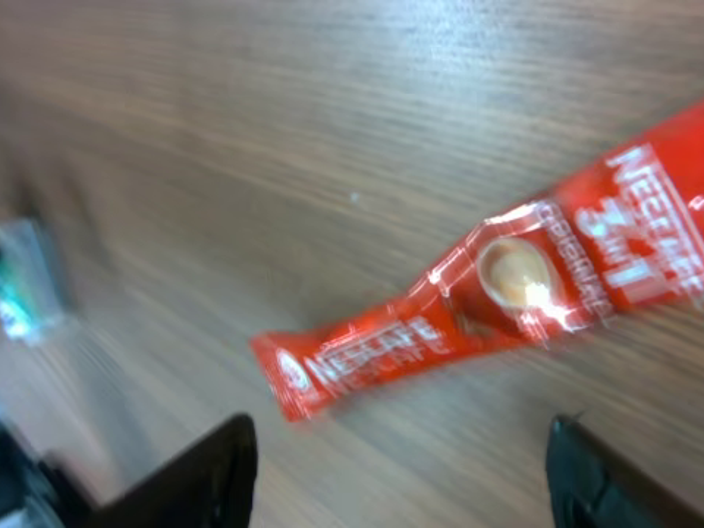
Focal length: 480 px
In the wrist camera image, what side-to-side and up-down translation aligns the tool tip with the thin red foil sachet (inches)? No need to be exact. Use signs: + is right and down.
[2, -2]
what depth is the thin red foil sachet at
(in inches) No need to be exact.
4
